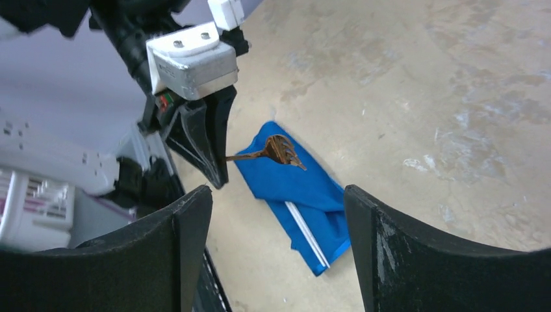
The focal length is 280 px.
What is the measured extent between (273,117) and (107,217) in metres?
0.521

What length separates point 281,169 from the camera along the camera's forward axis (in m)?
0.472

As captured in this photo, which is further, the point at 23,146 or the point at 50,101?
the point at 50,101

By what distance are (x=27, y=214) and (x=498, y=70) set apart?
100.5 centimetres

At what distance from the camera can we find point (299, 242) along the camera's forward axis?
1.391 ft

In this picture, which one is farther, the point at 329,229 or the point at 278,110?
the point at 278,110

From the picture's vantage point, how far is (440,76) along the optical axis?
41.2 centimetres

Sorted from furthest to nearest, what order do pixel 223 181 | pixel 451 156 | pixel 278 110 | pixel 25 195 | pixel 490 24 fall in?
pixel 25 195
pixel 278 110
pixel 490 24
pixel 451 156
pixel 223 181

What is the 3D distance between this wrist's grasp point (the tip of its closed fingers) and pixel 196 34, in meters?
0.116

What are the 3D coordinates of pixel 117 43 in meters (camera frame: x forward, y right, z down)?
(0.244, -0.143, -0.102)

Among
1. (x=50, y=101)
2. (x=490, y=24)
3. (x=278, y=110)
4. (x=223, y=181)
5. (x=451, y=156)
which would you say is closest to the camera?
(x=223, y=181)

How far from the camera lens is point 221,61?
0.585 feet

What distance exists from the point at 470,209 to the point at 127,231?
0.385 m

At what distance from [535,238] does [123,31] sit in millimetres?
463

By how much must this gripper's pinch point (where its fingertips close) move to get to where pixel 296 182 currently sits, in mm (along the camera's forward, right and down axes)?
(291, 26, 18)

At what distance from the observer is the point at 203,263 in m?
0.526

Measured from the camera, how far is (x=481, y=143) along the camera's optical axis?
0.360 metres

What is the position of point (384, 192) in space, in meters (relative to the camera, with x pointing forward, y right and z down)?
(0.403, 0.148, 0.045)

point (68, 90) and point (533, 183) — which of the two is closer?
point (533, 183)

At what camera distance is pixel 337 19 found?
1.783 ft

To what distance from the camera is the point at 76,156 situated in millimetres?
443

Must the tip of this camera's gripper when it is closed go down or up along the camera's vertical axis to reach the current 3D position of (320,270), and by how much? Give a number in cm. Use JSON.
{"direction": "down", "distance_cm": 13.4}

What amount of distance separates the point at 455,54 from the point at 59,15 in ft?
1.547

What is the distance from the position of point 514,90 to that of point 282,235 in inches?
15.00

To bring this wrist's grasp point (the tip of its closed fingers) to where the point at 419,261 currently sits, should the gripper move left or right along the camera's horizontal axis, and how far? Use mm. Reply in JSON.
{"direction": "right", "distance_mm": 36}

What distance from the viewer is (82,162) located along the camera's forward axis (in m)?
0.451

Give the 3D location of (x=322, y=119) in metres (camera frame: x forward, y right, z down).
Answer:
(0.492, 0.073, -0.072)
